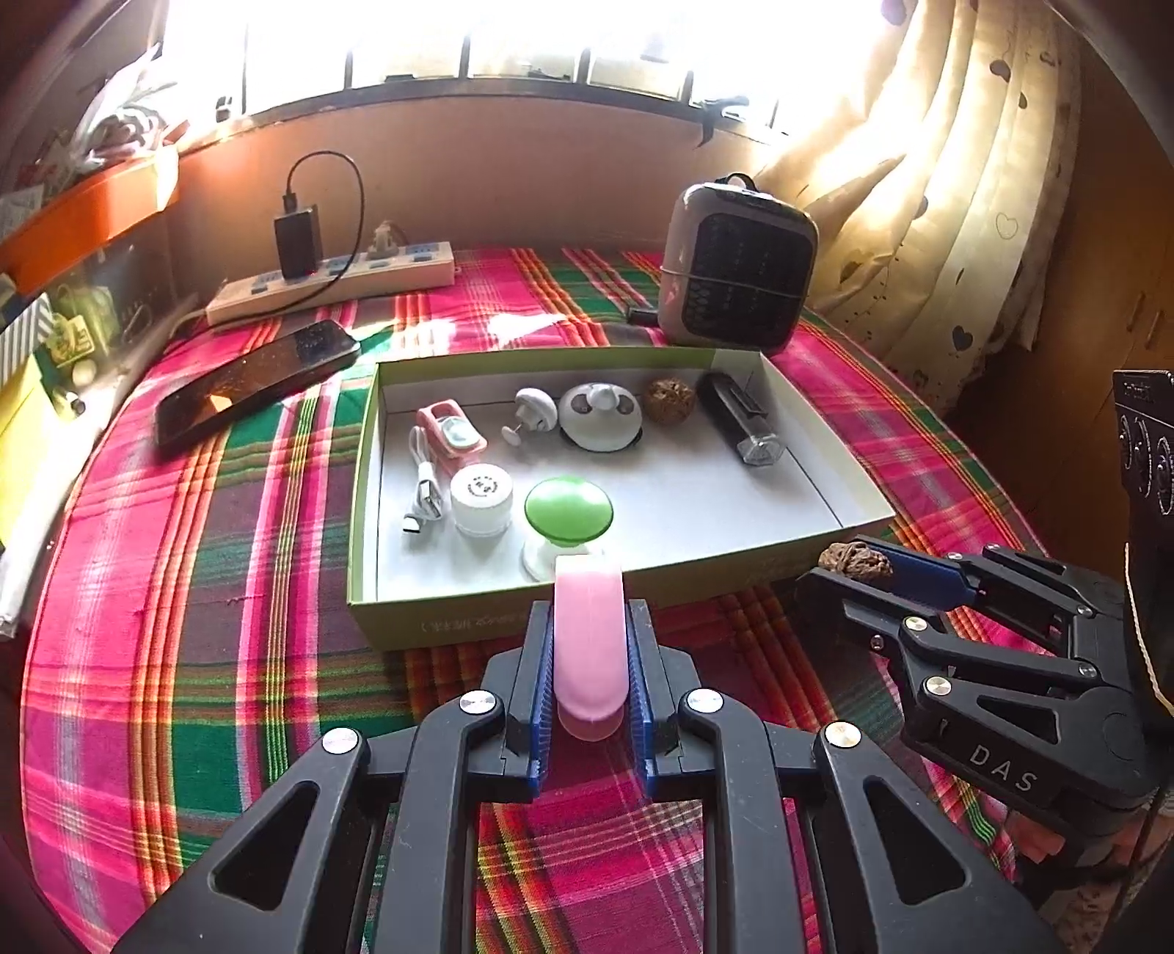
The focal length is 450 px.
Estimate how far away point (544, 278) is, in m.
0.413
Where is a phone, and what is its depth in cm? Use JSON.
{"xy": [250, 382], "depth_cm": 23.2}
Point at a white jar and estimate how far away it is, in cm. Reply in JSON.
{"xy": [481, 496], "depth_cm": 18.2}
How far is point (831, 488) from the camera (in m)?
0.231
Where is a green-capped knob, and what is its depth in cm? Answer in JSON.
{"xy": [569, 512], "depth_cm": 16.5}
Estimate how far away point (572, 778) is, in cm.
13.2
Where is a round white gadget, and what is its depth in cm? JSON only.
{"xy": [600, 415], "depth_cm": 23.2}
